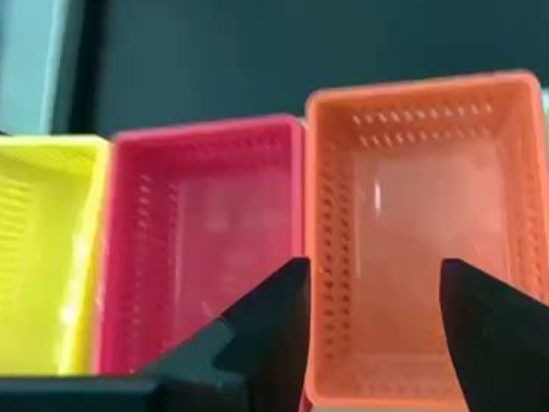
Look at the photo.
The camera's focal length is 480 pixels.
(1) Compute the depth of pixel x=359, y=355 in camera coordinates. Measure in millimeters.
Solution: approximately 257 millimeters
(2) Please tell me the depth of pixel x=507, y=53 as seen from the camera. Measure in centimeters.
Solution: approximately 31.6 centimeters
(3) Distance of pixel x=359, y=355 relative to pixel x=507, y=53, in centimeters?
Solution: approximately 23.1 centimeters
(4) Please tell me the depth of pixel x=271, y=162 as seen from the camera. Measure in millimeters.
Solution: approximately 298 millimeters
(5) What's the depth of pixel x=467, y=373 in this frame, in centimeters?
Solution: approximately 8.5 centimeters
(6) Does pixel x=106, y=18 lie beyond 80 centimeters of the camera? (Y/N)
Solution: N
